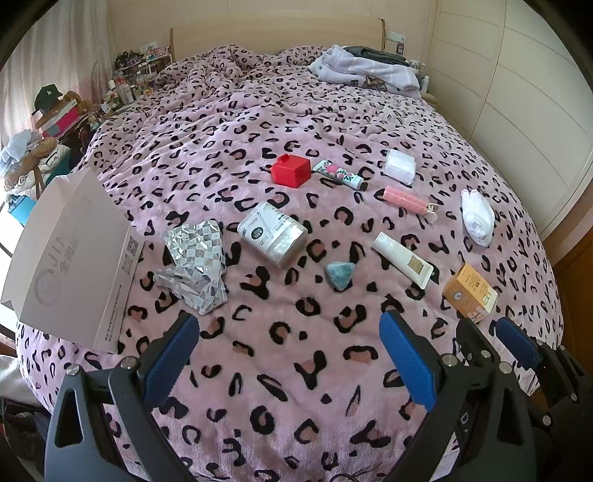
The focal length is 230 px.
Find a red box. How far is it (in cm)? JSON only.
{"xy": [291, 171], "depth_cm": 36.6}
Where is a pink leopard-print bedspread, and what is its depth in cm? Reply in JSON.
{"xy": [289, 387], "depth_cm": 23.1}
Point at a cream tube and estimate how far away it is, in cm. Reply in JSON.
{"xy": [406, 261], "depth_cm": 30.3}
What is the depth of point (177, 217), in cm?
36.0
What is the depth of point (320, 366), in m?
0.243
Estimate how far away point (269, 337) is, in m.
0.265
